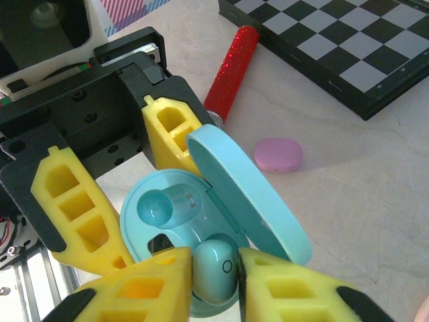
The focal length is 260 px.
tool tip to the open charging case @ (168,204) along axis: 2.1 cm
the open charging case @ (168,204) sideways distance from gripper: 1.9 cm to the left
